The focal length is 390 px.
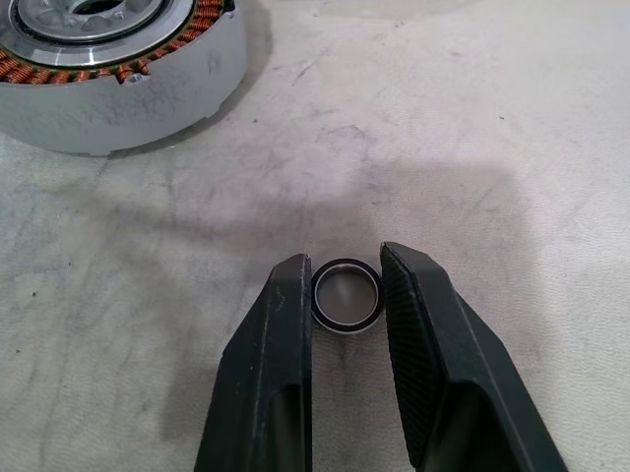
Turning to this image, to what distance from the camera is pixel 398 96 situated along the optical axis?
138mm

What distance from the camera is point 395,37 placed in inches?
5.94

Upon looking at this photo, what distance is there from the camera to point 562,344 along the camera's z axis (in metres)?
0.100

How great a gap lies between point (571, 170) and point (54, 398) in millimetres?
161

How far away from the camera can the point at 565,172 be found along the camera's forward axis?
4.88 inches

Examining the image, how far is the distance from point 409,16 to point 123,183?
128 mm

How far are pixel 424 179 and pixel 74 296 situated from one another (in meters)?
0.106

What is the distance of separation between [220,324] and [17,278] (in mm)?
57

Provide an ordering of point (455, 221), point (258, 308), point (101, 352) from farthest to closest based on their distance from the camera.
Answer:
point (455, 221)
point (101, 352)
point (258, 308)

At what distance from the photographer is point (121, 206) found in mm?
115

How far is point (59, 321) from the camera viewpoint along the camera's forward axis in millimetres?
99

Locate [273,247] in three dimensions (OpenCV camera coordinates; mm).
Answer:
(-11, 3, 111)

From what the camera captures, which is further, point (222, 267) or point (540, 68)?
point (540, 68)

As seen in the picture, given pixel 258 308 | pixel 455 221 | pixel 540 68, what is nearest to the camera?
pixel 258 308

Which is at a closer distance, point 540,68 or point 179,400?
point 179,400

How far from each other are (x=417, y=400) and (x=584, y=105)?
0.419 ft

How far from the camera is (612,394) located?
3.73 inches

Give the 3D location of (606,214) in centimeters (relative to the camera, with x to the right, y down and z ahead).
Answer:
(9.0, -0.6, 11.7)

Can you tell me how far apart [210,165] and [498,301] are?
94 millimetres

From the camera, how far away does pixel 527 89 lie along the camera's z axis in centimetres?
14.0

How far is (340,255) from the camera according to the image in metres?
0.111

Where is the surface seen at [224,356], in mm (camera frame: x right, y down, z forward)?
(-15, 21, 67)

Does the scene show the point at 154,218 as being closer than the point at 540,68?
Yes
